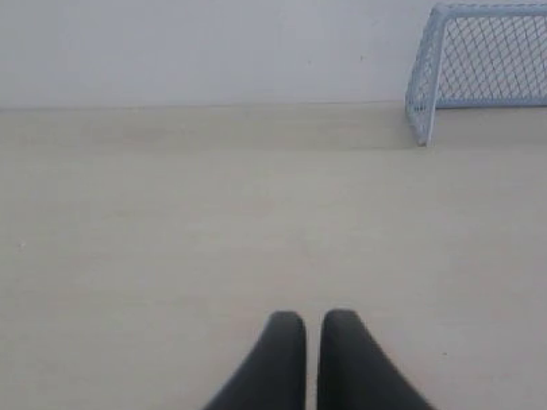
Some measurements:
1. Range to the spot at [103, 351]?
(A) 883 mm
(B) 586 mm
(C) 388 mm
C
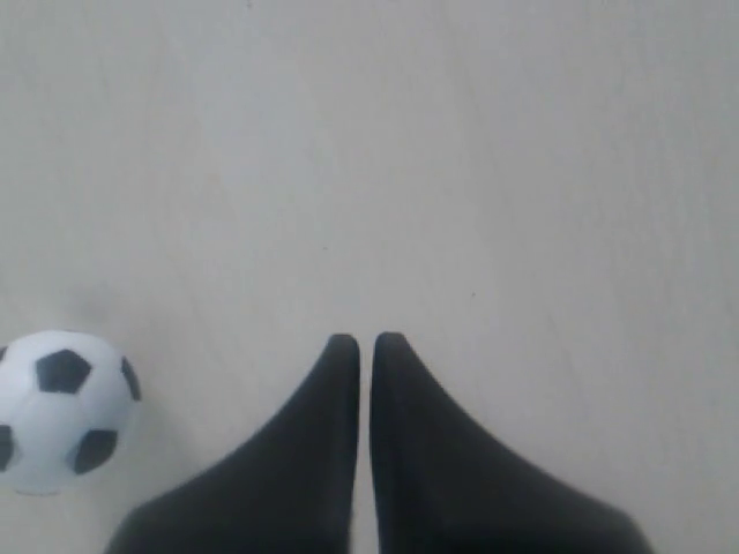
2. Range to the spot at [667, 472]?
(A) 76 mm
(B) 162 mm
B
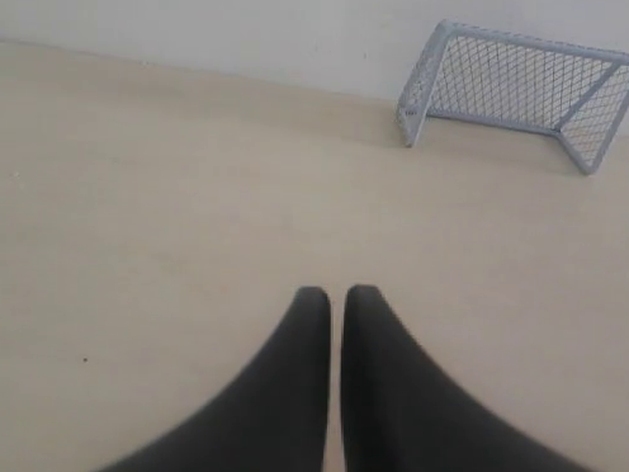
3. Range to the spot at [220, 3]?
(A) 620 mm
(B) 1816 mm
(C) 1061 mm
A
